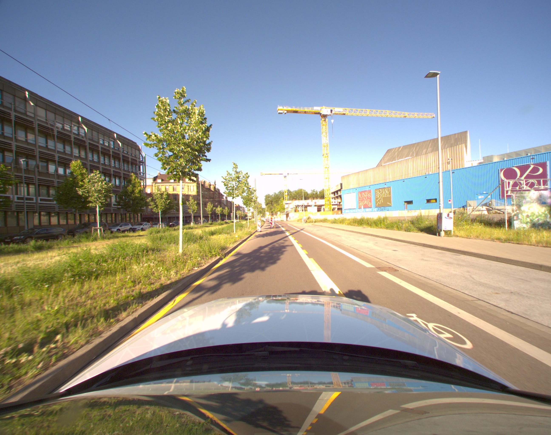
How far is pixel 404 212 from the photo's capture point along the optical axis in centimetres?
4368

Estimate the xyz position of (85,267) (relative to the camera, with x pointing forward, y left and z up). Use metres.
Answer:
(4.78, 4.49, -1.17)

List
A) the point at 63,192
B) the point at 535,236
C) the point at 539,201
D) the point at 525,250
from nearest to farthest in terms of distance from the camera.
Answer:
1. the point at 525,250
2. the point at 535,236
3. the point at 539,201
4. the point at 63,192

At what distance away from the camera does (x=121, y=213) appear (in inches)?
1773

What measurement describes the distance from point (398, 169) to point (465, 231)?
63280 mm

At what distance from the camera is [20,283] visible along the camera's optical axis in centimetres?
406

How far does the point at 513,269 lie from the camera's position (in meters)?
5.29

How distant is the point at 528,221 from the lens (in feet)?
35.2

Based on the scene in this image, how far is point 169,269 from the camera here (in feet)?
17.9

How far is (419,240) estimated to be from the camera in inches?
391

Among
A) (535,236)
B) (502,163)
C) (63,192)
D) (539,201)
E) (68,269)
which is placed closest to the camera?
(68,269)

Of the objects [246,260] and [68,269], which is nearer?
[68,269]

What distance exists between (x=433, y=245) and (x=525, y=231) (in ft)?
15.0

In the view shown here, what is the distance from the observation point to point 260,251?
924 cm

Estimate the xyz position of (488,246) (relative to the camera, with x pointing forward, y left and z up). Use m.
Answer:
(7.52, -7.62, -1.08)

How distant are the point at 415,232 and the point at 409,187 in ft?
116

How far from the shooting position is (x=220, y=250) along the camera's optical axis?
331 inches

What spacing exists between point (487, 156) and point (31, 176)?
71.3 meters

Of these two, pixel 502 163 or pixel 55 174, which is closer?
pixel 502 163

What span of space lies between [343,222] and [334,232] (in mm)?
10008

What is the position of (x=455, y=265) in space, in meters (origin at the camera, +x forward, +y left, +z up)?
(5.91, -5.04, -1.40)

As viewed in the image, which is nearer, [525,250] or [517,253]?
[517,253]

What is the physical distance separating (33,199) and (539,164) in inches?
2755
